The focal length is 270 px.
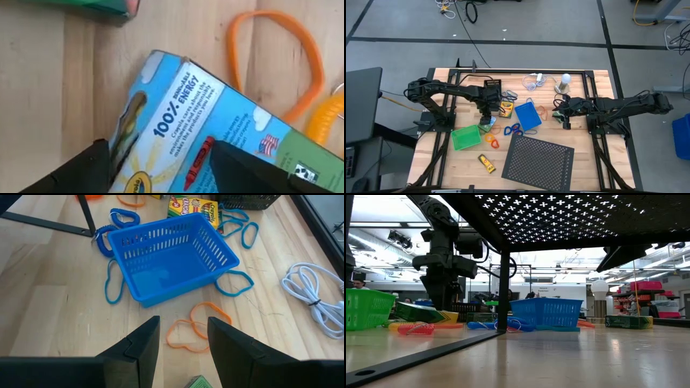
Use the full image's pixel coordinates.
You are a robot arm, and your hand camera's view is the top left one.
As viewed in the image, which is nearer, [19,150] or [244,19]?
[19,150]

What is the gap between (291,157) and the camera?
0.391 ft

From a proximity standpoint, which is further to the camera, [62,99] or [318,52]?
[318,52]

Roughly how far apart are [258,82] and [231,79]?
0.054ft

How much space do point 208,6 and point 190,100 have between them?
54mm

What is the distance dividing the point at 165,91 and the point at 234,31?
5.7 cm

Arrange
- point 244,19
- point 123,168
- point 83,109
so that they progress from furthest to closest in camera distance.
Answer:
point 244,19 → point 83,109 → point 123,168

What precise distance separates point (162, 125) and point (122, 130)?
0.017 metres

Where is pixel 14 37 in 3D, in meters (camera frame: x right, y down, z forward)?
(-0.064, -0.024, 0.104)

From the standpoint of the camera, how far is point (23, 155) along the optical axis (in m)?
0.112

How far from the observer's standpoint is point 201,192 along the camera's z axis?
0.355 feet

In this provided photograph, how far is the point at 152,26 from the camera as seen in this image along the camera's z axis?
0.407 ft

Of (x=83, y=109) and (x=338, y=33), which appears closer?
(x=83, y=109)

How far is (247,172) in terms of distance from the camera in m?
0.080

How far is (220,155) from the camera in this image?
0.098 m

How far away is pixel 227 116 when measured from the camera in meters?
0.107

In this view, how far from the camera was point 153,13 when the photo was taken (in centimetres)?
12.3

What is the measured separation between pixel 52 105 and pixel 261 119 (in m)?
0.088

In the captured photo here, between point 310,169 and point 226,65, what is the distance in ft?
0.197

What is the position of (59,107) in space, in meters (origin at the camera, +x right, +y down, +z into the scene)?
(-0.050, 0.005, 0.114)

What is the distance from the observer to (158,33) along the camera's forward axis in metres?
0.125

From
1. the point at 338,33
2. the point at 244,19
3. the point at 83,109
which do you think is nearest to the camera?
the point at 83,109

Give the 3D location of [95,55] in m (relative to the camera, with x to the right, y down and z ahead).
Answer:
(-0.034, -0.018, 0.117)
